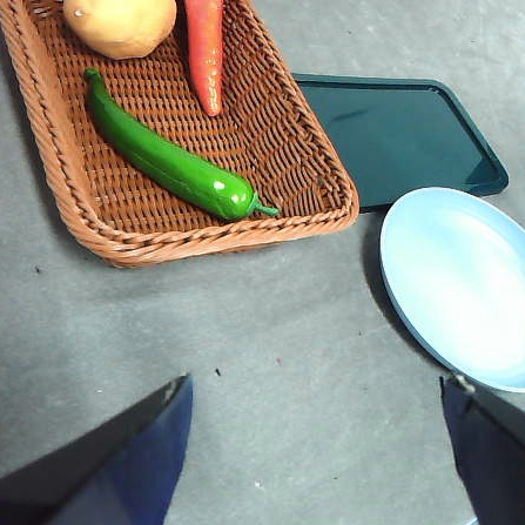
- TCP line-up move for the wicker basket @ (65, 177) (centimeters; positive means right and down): -13.6, -2.4
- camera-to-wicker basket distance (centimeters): 28.6
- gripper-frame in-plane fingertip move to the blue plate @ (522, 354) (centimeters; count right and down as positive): 17.4, 14.7
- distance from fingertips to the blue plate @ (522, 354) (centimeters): 37.3
